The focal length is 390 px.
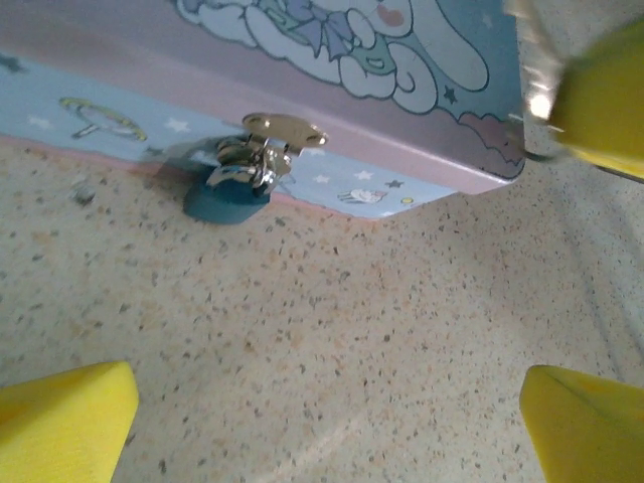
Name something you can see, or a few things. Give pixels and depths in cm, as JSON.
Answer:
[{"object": "tin box", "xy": [332, 60], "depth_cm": 9.7}, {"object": "padlock", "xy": [238, 186], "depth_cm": 12.7}, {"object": "speckled table", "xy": [332, 332], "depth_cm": 17.0}]

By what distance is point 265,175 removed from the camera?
120mm

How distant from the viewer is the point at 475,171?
0.120 metres

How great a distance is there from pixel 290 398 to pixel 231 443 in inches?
1.05

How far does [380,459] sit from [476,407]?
0.067 m

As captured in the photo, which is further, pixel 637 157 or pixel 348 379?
pixel 348 379

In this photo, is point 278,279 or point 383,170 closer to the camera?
point 383,170

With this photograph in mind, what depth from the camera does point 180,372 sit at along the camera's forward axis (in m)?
0.136

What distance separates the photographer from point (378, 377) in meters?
0.178

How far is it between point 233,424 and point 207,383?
0.018 metres

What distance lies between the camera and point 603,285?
298 millimetres

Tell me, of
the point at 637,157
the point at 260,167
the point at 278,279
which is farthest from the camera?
the point at 278,279

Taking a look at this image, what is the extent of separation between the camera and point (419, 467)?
18.1cm

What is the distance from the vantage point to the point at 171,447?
130 mm

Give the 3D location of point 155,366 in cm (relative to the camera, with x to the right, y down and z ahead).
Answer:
(-5.7, 4.3, 13.2)

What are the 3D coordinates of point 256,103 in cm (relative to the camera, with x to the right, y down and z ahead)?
(-1.5, -3.1, 8.8)

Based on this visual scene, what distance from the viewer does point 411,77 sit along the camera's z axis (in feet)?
0.364

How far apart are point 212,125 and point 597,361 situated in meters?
0.306
